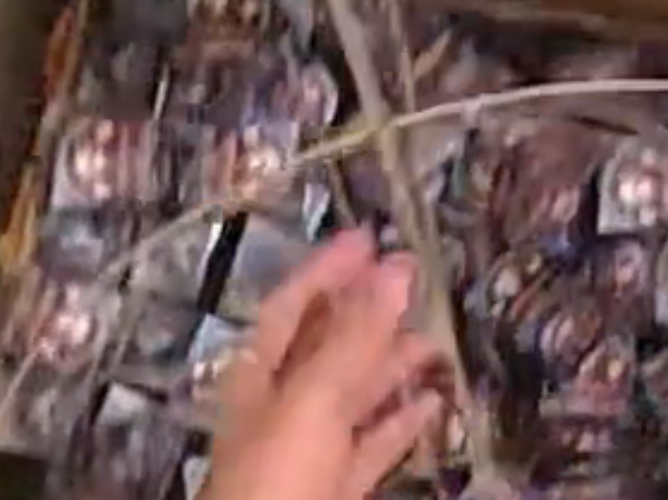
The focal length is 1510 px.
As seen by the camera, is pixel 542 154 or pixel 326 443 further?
pixel 542 154

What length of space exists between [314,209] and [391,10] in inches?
5.52

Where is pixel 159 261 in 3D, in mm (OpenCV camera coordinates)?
(-116, 8, 1015)

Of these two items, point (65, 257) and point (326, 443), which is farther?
point (65, 257)

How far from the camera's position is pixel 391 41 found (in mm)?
988

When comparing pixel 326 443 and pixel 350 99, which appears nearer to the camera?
pixel 326 443

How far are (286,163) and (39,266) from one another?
17.7 centimetres

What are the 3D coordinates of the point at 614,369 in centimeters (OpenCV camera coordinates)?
(18.7, 8.0, 100.1)

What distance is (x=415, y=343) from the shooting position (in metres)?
0.974

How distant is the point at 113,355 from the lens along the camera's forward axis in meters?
1.015

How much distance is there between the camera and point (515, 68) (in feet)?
3.197

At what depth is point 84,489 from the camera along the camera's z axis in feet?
3.327

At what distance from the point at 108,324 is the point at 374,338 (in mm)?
491

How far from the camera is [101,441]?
3.340ft

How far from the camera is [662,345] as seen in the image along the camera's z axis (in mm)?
1003

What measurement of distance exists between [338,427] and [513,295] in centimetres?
46.4

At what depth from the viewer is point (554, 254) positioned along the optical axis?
3.210 ft

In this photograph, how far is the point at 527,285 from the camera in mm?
978

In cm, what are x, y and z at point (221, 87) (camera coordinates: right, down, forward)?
(-7.4, -10.8, 100.7)

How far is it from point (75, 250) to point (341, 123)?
0.193 metres

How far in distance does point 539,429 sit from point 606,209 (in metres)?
0.153
